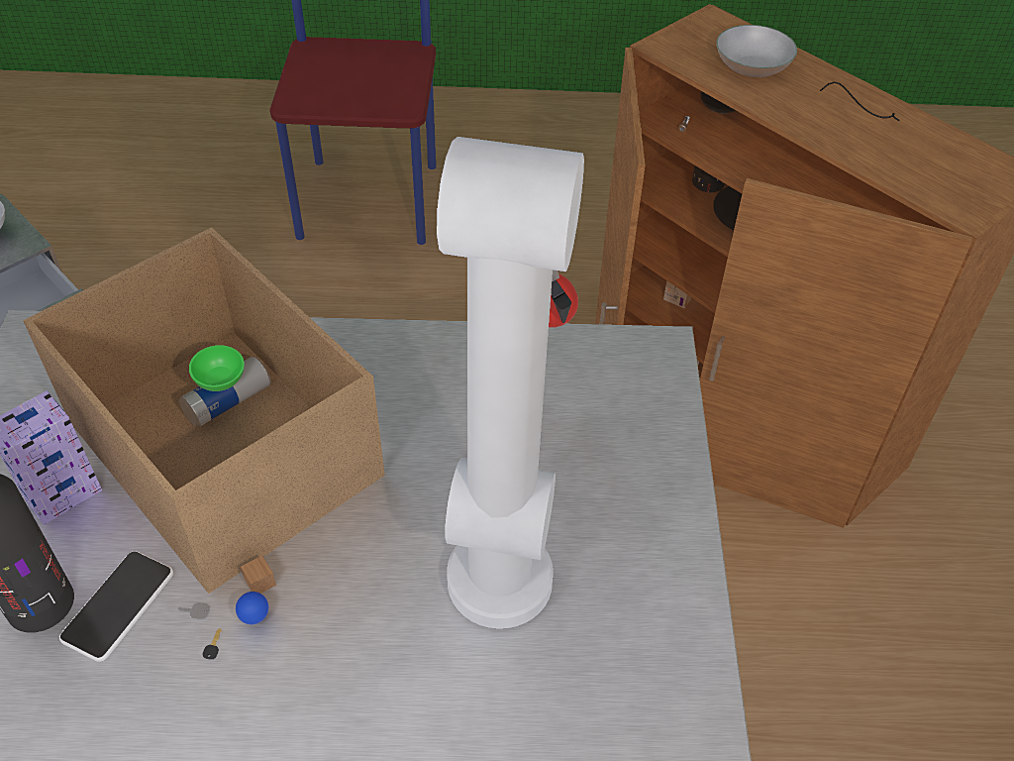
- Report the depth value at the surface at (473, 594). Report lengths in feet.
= 4.6
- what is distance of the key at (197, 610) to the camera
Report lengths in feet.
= 4.7
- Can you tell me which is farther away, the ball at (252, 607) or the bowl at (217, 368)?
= bowl
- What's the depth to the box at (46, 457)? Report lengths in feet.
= 4.7
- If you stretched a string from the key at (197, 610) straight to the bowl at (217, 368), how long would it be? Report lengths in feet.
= 1.3
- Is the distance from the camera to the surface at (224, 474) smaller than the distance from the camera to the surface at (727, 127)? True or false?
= true
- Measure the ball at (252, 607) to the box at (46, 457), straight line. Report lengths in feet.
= 1.2
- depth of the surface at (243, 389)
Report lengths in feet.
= 5.4
